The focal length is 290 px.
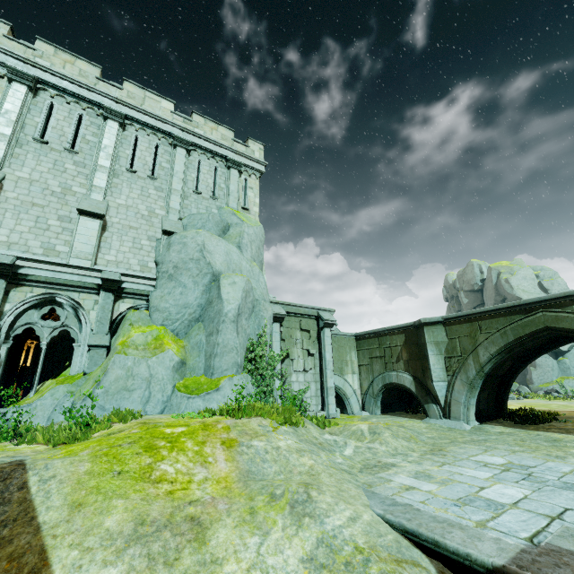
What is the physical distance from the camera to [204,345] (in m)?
11.3

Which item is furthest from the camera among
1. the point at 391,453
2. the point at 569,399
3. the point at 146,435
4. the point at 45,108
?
the point at 569,399

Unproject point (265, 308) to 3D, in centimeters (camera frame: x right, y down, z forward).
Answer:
(-95, 95, 1295)

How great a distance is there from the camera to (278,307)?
1531 centimetres

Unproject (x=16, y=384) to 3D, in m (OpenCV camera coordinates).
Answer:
(-12.61, 4.54, 13.38)

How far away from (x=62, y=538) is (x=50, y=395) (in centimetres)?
761

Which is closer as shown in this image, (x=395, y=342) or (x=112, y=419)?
(x=112, y=419)

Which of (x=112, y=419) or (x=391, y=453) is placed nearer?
(x=112, y=419)

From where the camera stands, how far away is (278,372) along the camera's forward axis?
46.3 ft

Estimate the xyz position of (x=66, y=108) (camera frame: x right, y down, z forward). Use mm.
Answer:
(-10057, -8132, 13109)

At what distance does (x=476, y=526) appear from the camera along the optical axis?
4211 mm

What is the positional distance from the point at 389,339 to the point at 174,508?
567 inches

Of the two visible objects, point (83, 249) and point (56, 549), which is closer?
point (56, 549)

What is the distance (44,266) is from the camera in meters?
10.5

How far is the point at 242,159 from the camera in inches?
701

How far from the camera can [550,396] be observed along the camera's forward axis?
2642cm

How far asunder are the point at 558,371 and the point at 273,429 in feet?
130

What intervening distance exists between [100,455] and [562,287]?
50231 mm

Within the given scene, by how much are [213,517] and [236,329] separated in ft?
23.3

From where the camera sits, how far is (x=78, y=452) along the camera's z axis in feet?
18.2

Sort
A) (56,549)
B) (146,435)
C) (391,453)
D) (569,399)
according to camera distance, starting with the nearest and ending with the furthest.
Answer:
1. (56,549)
2. (146,435)
3. (391,453)
4. (569,399)

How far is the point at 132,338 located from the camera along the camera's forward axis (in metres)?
10.5

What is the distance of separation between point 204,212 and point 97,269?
6.10 m
